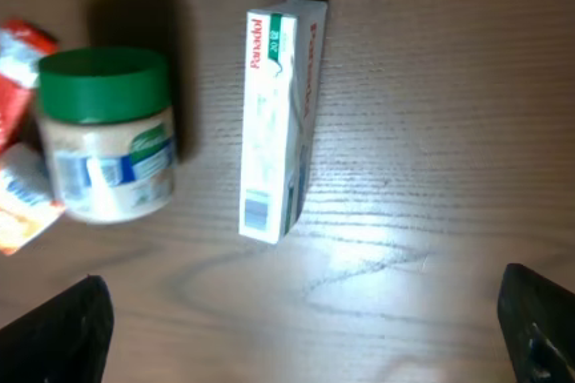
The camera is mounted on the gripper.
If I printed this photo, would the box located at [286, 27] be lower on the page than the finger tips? no
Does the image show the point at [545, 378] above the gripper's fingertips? no
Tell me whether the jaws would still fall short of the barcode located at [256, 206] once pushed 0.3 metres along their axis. no
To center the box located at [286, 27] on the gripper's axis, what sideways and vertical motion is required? 4 millimetres left, then 43 millimetres up
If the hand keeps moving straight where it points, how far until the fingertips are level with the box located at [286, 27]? about 116 millimetres
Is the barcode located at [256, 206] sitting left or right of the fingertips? left
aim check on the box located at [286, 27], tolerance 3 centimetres no
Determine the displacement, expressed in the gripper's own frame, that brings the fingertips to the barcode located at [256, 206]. 21 millimetres left, then 49 millimetres down, then 121 millimetres forward
